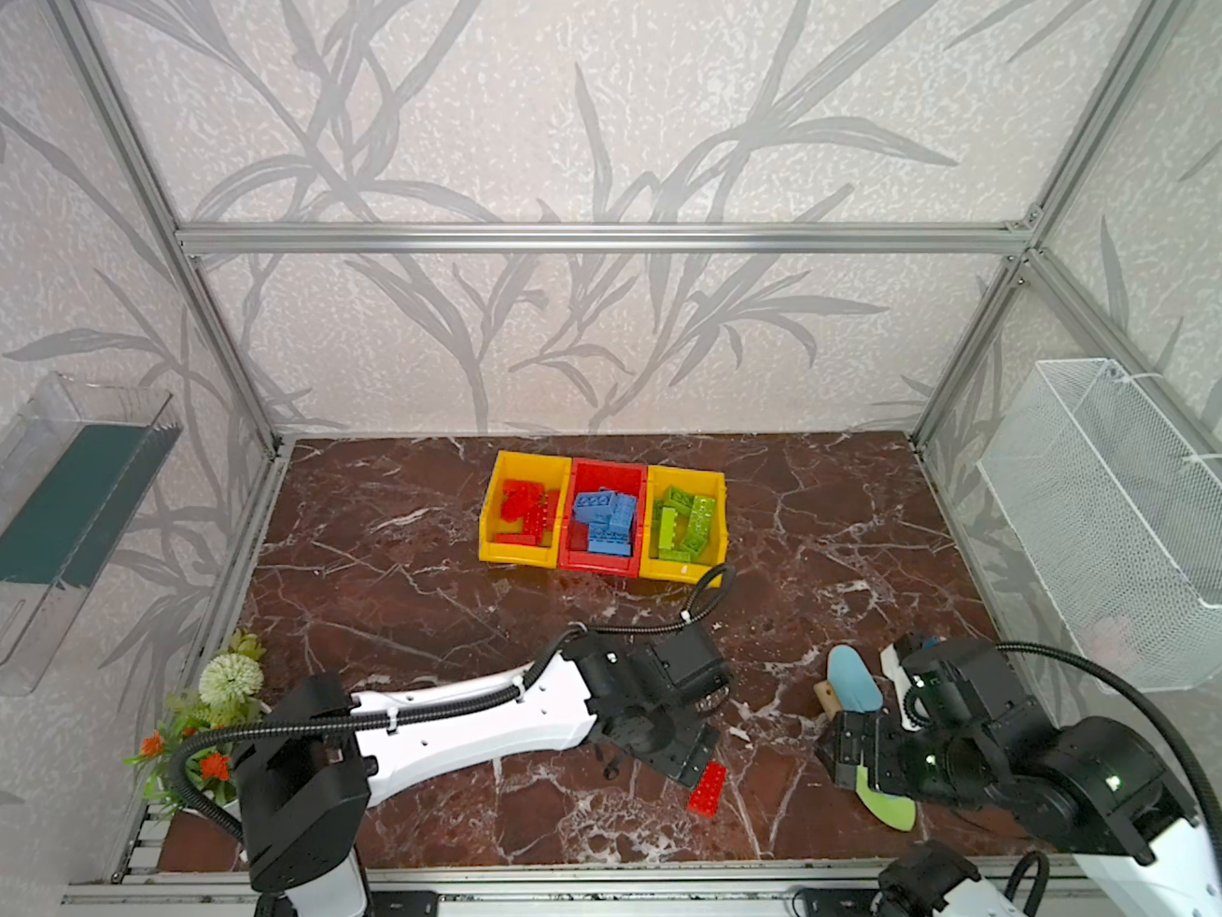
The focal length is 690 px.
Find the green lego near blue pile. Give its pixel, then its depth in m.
(701, 515), 1.090 m
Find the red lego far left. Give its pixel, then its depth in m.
(540, 520), 1.085 m
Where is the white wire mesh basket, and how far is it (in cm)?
(1184, 592), 61.3 cm
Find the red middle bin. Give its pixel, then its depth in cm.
(586, 475), 111.2 cm
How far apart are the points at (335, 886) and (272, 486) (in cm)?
77.4
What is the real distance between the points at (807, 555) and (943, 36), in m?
0.69
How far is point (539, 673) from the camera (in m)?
0.53
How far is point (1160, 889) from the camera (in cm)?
41.2
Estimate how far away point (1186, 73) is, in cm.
74.7
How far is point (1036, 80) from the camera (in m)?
0.83
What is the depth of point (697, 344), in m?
1.13
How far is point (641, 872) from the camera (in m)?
0.81
